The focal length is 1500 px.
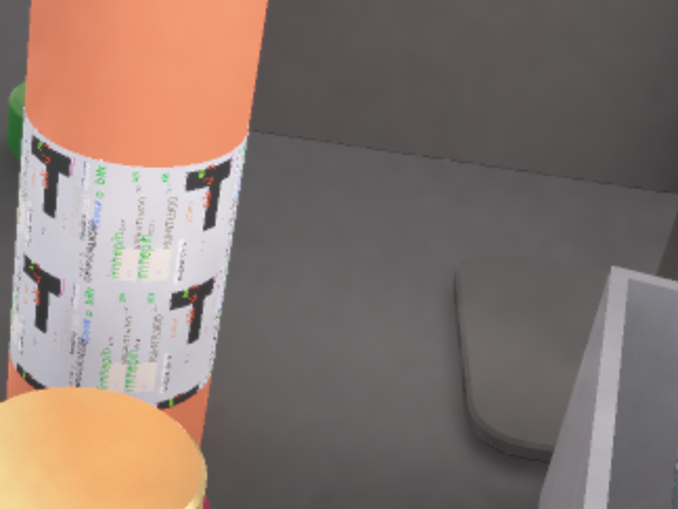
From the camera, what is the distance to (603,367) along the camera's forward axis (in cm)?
54.9

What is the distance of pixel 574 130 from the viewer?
69.8cm

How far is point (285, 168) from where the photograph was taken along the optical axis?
900 millimetres

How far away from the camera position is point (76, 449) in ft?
1.566
